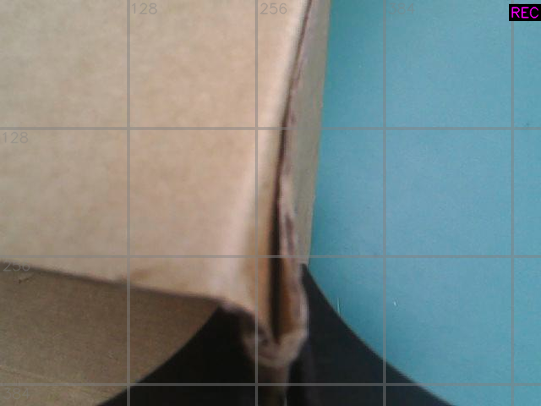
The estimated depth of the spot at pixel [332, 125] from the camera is 27.3 cm.
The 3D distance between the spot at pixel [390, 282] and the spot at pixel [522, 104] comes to 13.8 cm.
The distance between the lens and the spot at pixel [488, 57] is 27.2 cm.
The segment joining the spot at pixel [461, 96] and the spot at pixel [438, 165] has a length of 4.8 cm.
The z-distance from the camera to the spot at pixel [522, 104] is 26.1 cm.
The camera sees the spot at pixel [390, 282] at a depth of 24.3 cm.
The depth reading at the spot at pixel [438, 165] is 25.8 cm.
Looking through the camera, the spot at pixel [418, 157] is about 26.0 cm away.
